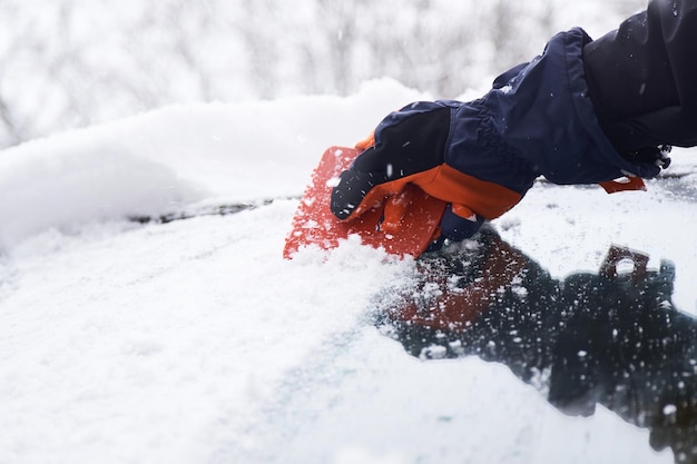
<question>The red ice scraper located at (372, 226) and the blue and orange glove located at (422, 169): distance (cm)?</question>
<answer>In the real scene, the red ice scraper located at (372, 226) and the blue and orange glove located at (422, 169) are separated by 6.6cm, point to point.</answer>
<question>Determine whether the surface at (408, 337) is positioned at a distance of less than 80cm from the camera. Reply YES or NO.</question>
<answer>YES</answer>
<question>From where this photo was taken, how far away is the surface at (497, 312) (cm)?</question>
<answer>From the lens, the surface at (497, 312) is about 40.2cm away.</answer>
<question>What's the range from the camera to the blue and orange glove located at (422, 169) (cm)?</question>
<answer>Measured from the camera, the blue and orange glove located at (422, 169) is 46.9cm away.</answer>
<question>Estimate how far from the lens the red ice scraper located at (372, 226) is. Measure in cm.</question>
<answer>The photo places the red ice scraper located at (372, 226) at a depth of 50.8cm.</answer>
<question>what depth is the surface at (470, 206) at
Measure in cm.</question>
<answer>The surface at (470, 206) has a depth from the camera of 47.5cm.</answer>
